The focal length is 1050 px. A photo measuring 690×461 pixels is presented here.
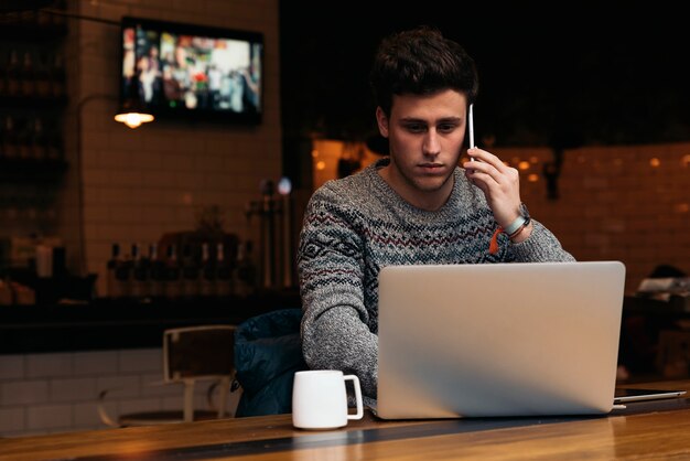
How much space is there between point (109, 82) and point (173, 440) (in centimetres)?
555

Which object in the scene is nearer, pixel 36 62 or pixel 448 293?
pixel 448 293

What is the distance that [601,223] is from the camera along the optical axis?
8.21 metres

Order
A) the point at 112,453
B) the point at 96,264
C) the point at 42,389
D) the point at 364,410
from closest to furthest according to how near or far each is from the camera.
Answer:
the point at 112,453 → the point at 364,410 → the point at 42,389 → the point at 96,264

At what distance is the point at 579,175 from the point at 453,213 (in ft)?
20.1

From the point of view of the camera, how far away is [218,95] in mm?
7070

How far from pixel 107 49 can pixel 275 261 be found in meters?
1.77

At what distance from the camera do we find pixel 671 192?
8.03m

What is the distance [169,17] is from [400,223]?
5.09 m

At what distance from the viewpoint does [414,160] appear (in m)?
2.24

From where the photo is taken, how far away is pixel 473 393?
5.57 ft

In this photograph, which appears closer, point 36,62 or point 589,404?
point 589,404

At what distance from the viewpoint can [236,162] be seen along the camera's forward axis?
7.36 m

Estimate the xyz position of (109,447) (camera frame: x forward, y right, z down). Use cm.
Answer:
(155, -35, 32)

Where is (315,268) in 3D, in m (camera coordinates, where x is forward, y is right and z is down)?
(2.15, -0.06, 0.08)

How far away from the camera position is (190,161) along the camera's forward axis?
719 centimetres

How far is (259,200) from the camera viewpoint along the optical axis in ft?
24.2

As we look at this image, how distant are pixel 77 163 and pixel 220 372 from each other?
10.1 ft

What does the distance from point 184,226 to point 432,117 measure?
5121mm

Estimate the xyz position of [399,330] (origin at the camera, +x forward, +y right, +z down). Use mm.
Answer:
(1623, 84, 154)

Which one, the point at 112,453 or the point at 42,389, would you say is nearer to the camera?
the point at 112,453

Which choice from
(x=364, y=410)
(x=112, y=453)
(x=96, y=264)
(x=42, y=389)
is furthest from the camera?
(x=96, y=264)

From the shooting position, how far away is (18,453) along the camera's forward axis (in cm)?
149
